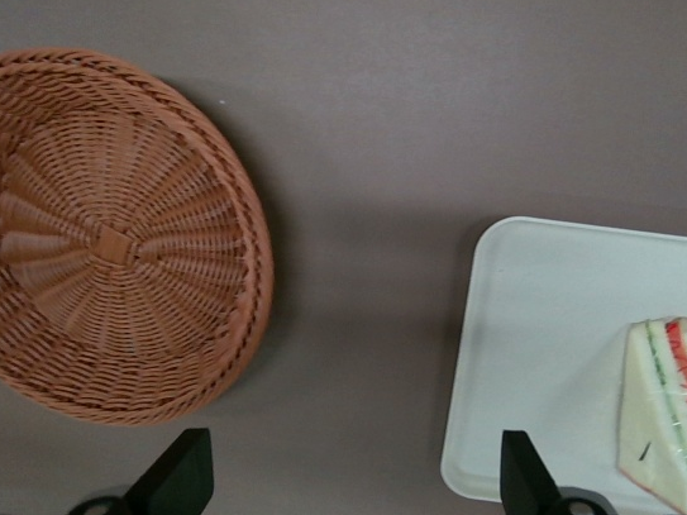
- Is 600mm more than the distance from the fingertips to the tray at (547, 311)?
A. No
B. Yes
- B
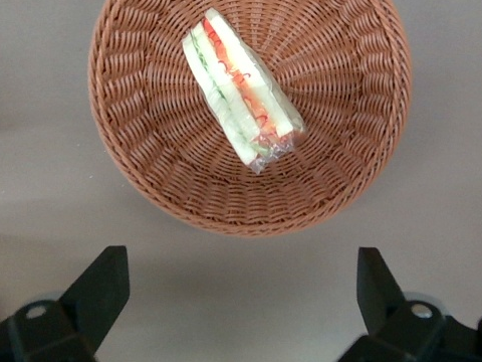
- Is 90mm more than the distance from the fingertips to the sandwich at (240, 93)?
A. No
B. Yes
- A
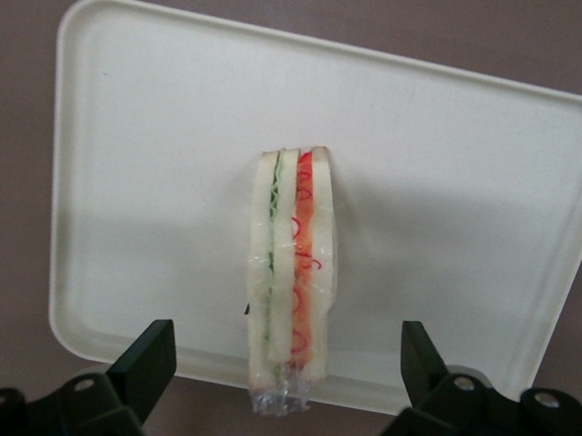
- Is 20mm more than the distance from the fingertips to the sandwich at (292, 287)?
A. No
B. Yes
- A
